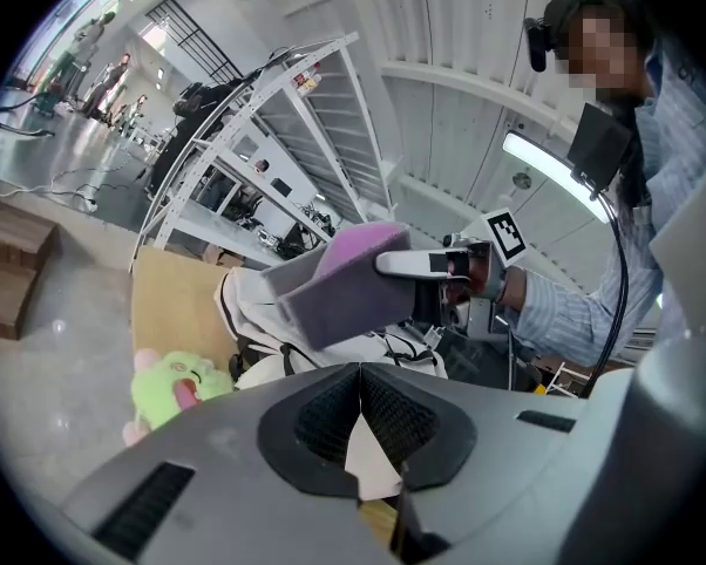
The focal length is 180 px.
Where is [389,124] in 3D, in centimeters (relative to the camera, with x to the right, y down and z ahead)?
(49.1, -212.7, 188.1)

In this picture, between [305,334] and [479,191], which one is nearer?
[305,334]

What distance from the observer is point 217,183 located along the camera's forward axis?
2.15 metres

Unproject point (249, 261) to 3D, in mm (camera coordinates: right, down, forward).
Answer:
(-1297, -252, 2036)

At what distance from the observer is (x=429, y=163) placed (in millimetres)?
2302

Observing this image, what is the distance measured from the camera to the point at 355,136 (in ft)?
4.15

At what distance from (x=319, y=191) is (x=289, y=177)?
2976 millimetres

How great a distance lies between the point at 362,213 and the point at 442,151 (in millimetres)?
1529

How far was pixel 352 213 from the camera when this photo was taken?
196.3 centimetres

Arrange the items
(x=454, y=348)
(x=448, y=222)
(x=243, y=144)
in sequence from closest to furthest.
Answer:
(x=454, y=348) < (x=448, y=222) < (x=243, y=144)

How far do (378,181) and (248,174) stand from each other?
57.04 inches

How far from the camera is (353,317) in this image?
192 mm

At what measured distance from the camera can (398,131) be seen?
1.96 meters

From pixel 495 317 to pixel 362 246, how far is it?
0.602 ft

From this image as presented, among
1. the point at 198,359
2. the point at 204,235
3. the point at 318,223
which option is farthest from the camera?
the point at 318,223

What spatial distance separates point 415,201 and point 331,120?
2.76m

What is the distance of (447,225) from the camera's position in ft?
11.47

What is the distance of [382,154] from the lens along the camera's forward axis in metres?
2.51

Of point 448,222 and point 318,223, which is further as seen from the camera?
point 448,222

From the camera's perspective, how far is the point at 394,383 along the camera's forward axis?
79mm

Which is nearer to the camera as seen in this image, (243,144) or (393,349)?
(393,349)

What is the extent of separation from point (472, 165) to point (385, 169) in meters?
1.30

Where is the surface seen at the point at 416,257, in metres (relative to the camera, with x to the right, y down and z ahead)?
(0.068, -0.027, 0.180)
